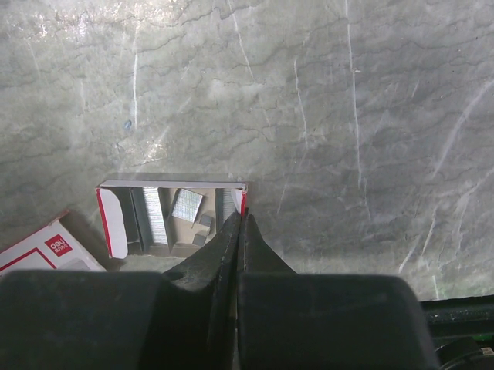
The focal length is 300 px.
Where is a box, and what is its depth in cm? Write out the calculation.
Position in the image: (155, 215)
Edges: (102, 217), (230, 214)
Size in pixels = sqrt((230 - 102)^2 + (217 - 214)^2) = 128 px
Real size: about 6.2 cm
Depth = focal length * real size / size in pixels = 300 * 6.2 / 128 = 14.5 cm
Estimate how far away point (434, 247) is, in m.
0.16
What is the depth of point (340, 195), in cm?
14.6
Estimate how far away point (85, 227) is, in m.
0.15
